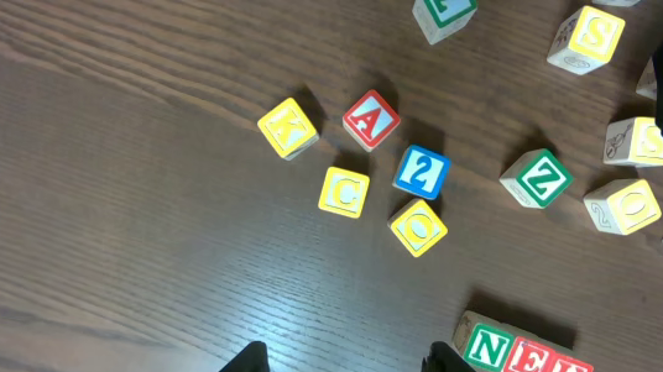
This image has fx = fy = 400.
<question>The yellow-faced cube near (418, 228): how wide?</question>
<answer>Best guess: 3.0 centimetres.</answer>
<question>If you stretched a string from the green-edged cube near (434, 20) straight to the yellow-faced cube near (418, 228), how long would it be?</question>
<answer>Estimated: 13.8 centimetres.</answer>
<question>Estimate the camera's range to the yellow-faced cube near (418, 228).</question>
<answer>It's about 27.6 centimetres away.</answer>
